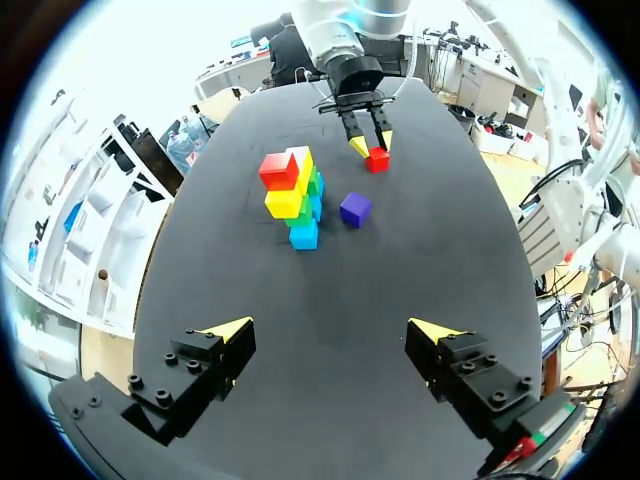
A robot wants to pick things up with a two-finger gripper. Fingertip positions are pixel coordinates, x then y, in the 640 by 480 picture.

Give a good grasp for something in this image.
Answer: [[336, 208], [377, 215]]

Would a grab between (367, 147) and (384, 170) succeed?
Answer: Yes

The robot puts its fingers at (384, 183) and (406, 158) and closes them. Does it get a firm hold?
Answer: No

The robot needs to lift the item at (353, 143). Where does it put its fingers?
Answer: [[344, 157], [395, 154]]

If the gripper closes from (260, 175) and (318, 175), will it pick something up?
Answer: Yes

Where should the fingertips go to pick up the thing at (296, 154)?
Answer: [[257, 178], [319, 172]]

